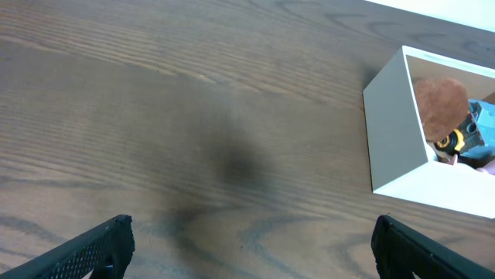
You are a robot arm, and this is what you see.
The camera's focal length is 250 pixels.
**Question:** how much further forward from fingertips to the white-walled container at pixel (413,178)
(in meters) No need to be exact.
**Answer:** It's 0.17 m.

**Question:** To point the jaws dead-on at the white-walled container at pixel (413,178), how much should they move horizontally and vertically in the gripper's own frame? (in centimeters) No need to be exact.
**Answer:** You'd move 19 cm to the right and 9 cm down.

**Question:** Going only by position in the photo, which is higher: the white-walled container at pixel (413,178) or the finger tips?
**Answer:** In the photo, the white-walled container at pixel (413,178) appears higher than the finger tips.

